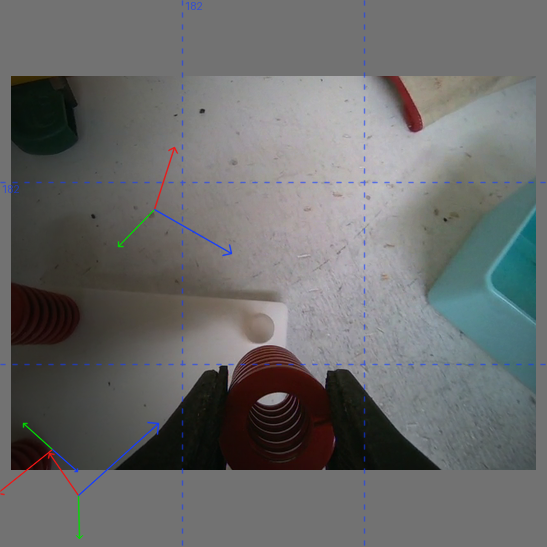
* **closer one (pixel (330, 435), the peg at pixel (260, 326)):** pixel (330, 435)
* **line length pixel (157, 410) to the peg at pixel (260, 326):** 7.8 cm
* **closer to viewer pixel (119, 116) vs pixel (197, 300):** pixel (197, 300)
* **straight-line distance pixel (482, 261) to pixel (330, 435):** 14.2 cm
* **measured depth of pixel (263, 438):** 9.8 cm
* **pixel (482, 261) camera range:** 17.6 cm
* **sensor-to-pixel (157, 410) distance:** 18.7 cm
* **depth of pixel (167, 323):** 19.6 cm
